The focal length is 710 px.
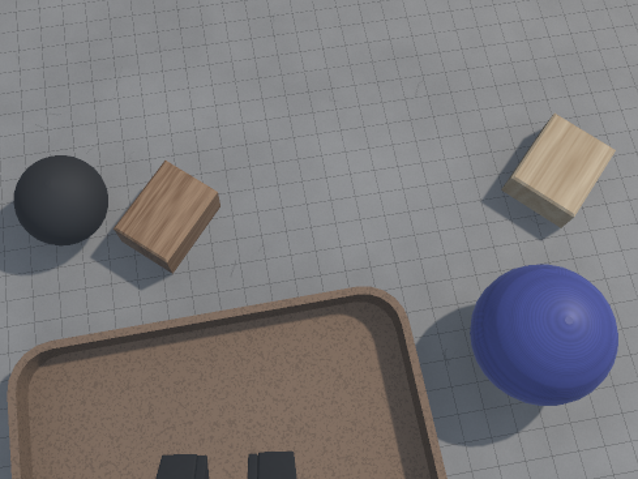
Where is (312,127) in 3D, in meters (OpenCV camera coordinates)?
(-0.004, -0.059, 0.375)

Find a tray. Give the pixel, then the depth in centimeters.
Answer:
(227, 409), 32.6 centimeters

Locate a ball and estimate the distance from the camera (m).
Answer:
(544, 334), 0.287 m

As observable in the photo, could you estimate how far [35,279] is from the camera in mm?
341

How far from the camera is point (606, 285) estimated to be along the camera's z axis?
0.36 m

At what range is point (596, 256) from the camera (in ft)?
1.19

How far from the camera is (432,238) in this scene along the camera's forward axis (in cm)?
36.0

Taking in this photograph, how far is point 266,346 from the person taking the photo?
1.100 feet

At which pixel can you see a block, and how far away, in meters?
(168, 216), 0.332 meters

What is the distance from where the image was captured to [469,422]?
334 millimetres

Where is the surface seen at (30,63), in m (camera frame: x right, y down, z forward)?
(-0.156, -0.095, 0.377)

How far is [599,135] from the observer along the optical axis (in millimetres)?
383

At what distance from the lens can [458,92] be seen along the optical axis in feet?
1.27
